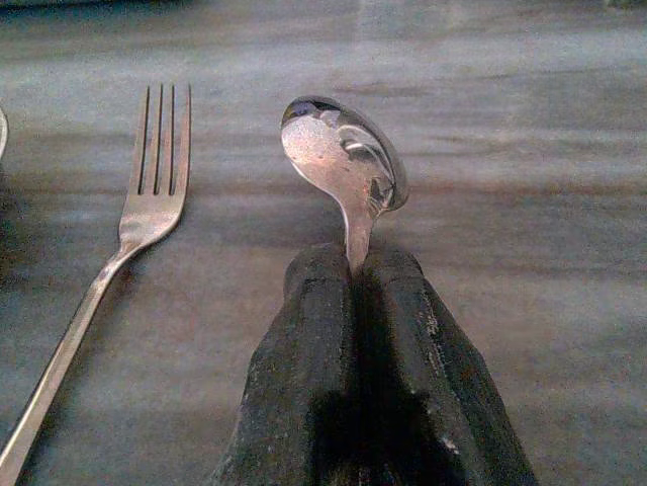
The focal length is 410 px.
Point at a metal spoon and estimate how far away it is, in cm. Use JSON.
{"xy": [343, 156], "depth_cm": 12.2}
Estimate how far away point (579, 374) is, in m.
0.089
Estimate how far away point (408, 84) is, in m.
0.175
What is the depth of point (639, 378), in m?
0.087
